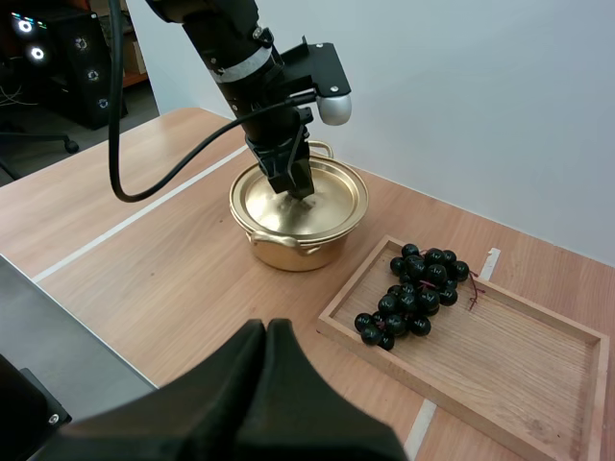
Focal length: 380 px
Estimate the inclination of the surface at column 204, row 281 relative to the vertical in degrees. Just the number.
90

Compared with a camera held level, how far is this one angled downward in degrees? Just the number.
43

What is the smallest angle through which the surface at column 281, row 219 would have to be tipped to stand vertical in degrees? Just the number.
80

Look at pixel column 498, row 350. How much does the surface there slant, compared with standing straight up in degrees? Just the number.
89

